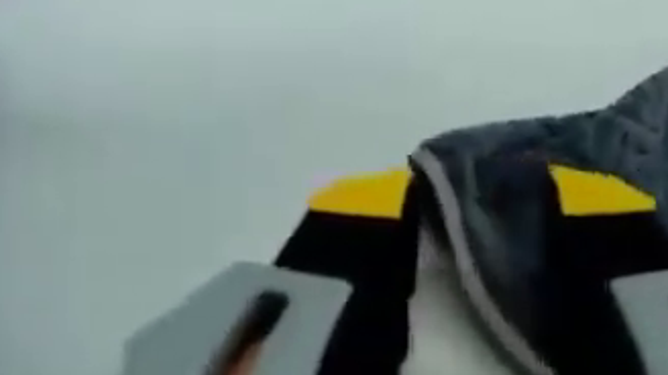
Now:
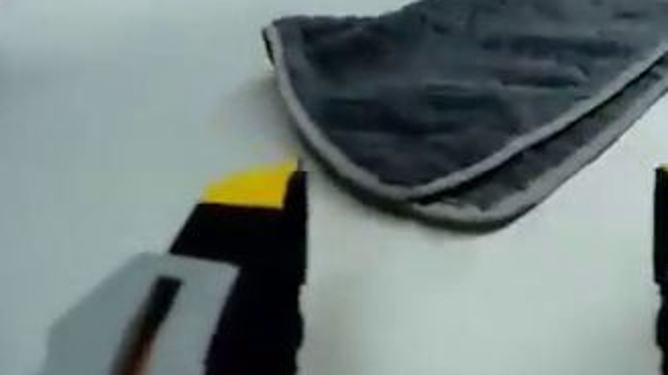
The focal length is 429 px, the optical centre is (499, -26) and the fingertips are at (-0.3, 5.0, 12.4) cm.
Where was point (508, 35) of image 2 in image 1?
out of view
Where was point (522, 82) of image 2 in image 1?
out of view
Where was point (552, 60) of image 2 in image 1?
out of view
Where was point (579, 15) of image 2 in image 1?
out of view
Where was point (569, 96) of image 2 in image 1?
out of view
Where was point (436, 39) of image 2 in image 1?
[640, 166]
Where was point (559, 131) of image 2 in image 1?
out of view
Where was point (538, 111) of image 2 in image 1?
out of view
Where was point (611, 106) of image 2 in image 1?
out of view
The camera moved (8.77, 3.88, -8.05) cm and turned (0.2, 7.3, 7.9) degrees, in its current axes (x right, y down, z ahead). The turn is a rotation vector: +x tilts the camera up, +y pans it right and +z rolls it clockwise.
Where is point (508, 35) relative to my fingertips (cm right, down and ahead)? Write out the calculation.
In image 1: out of view, so can't triangulate
Depth by eye ≈ 27.2 cm
Right of the camera = (x - centre x) · depth / focal length = (508 - 499) · 27.2 / 429 = 0.6 cm
Down from the camera = (y - centre y) · depth / focal length = (35 - (-26)) · 27.2 / 429 = 3.9 cm
Offset = (right, down, depth) - fingertips = (0.6, 3.9, 27.2) - (-0.3, 5.0, 12.4) = (0.9, -1.1, 14.8) cm
Between the fingers? no
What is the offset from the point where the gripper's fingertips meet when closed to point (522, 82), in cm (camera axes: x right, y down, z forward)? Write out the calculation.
In image 1: out of view, so can't triangulate
Depth by eye ≈ 23.2 cm
Right of the camera = (x - centre x) · depth / focal length = (522 - 499) · 23.2 / 429 = 1.2 cm
Down from the camera = (y - centre y) · depth / focal length = (82 - (-26)) · 23.2 / 429 = 5.8 cm
Offset = (right, down, depth) - fingertips = (1.2, 5.8, 23.2) - (-0.3, 5.0, 12.4) = (1.5, 0.8, 10.8) cm
Between the fingers? no
